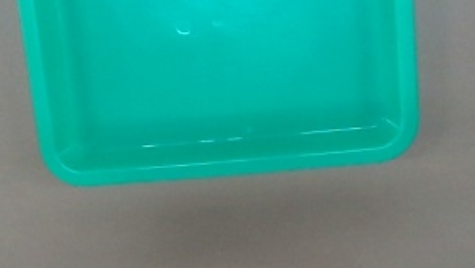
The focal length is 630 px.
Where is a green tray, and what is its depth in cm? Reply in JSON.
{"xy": [213, 16], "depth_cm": 55.8}
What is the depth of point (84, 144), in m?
0.583
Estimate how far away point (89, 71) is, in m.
0.571
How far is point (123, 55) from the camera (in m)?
0.568
